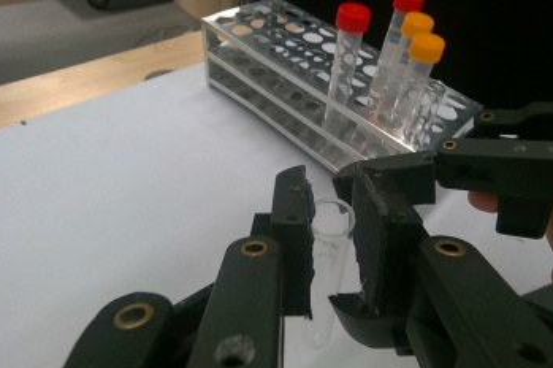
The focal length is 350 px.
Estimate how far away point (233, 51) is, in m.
0.340
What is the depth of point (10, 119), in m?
0.333
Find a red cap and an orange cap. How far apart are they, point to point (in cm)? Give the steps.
Red cap: at (357, 21), depth ≈ 21.9 cm
Orange cap: at (427, 49), depth ≈ 22.1 cm
Gap across the image ≈ 4.9 cm
Depth gap = 22.1 - 21.9 = 0.2 cm
Total distance = √(gap across the image² + depth gap²) = √(4.9² + 0.2²) = 4.9 cm
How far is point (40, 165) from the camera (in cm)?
27.4
